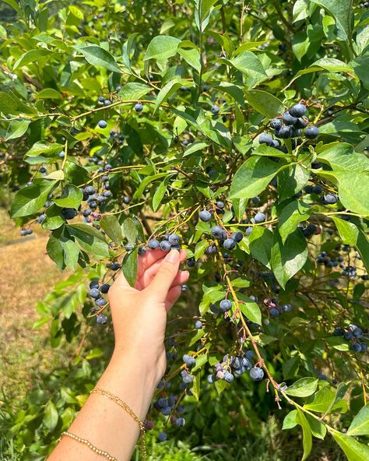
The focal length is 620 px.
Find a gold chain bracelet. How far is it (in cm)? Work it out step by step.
Position in the image: (128, 412)
Edge pixels: (98, 388), (145, 459)
Apparent size = sqrt((145 - 98)^2 + (459 - 388)^2) = 85 px
Real size ≈ 8.6 cm
Depth = focal length * real size / apparent size = 620 * 8.6 / 85 = 62.7 cm
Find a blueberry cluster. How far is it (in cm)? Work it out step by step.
Position in the image: (236, 368)
Edge pixels: (208, 375), (261, 368)
Apparent size = sqrt((261 - 208)^2 + (375 - 368)^2) = 53 px
Real size ≈ 5.6 cm
Depth = focal length * real size / apparent size = 620 * 5.6 / 53 = 65.5 cm
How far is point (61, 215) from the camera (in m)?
0.598
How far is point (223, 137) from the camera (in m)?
0.635
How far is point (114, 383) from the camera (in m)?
0.628
